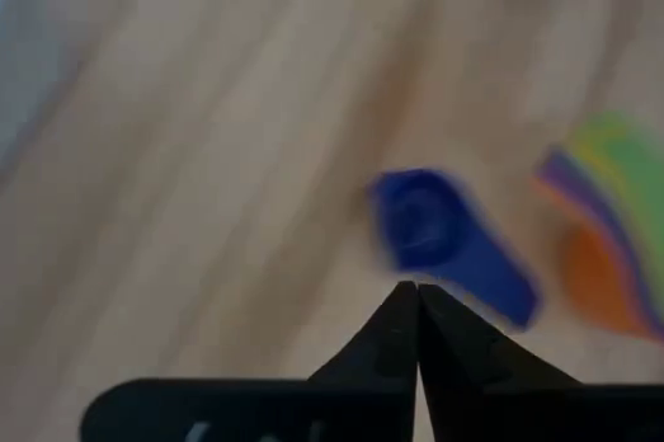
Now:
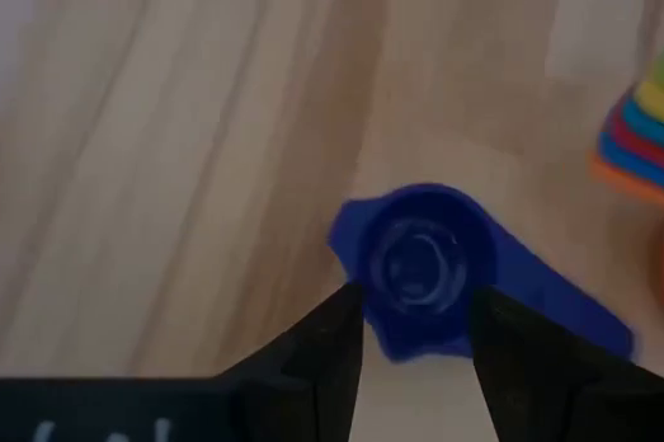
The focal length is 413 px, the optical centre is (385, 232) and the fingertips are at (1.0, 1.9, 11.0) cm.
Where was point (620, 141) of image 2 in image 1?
[555, 166]
